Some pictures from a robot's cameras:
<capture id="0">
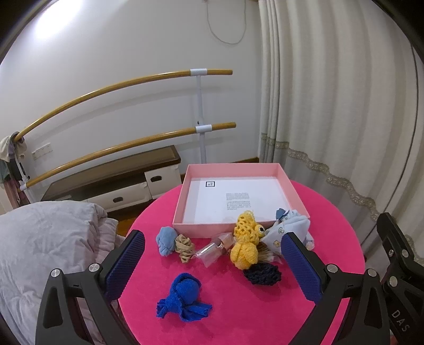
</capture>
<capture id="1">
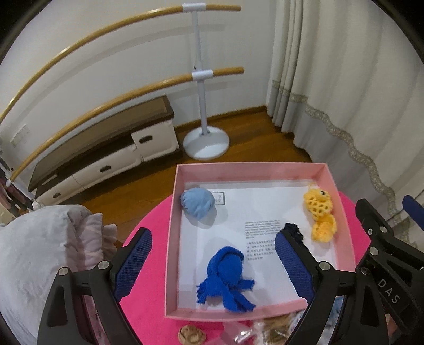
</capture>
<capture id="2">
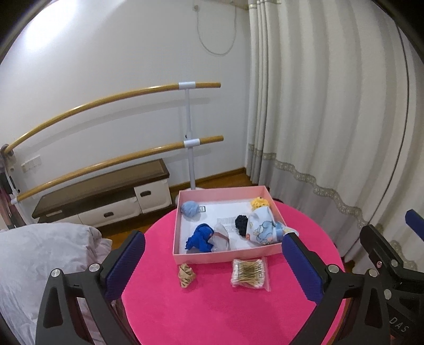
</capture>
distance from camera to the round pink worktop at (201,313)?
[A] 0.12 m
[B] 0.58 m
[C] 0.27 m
[C]
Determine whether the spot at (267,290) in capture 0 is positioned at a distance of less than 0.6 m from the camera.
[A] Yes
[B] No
[A]
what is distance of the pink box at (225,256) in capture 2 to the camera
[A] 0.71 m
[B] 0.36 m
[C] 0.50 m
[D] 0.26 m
[B]
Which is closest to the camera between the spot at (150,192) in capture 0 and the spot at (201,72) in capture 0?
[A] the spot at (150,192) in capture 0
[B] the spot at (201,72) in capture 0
[B]
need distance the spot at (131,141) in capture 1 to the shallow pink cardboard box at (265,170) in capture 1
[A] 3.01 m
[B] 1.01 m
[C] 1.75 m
[B]
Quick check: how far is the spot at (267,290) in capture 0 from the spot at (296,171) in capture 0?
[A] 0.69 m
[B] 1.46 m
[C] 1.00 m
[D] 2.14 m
[B]
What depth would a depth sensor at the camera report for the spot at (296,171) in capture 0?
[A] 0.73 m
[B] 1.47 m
[B]
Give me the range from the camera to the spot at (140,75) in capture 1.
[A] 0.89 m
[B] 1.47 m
[A]
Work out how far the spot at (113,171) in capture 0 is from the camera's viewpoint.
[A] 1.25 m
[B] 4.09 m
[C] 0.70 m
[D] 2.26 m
[A]
